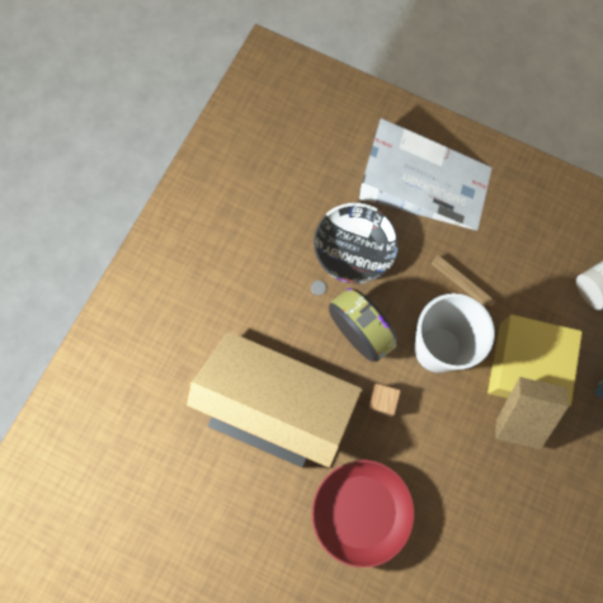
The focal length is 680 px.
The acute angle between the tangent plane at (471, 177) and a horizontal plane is 17°.
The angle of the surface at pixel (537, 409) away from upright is 31°.
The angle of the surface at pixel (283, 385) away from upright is 54°.
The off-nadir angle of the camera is 15°.
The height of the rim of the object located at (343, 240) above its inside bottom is 28 millimetres.
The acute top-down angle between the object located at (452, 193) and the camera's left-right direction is 16°.
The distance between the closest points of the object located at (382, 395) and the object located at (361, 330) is 24 millimetres.
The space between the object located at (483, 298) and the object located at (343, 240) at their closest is 49 millimetres.
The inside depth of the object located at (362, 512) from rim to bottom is 25 millimetres.
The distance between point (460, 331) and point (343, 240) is 179 millimetres.
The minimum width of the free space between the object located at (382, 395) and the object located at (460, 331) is 42 millimetres.
